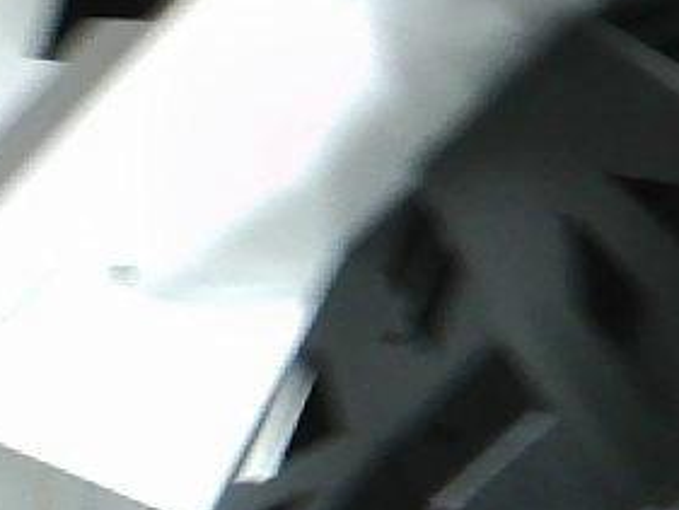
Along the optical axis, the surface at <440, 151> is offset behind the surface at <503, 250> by 8.5 centimetres.
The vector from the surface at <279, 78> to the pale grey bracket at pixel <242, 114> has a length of 1.9 centimetres.
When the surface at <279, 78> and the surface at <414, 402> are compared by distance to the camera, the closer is the surface at <414, 402>.
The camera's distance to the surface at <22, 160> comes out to 43.6 centimetres.
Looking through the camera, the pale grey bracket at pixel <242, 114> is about 44.0 centimetres away.
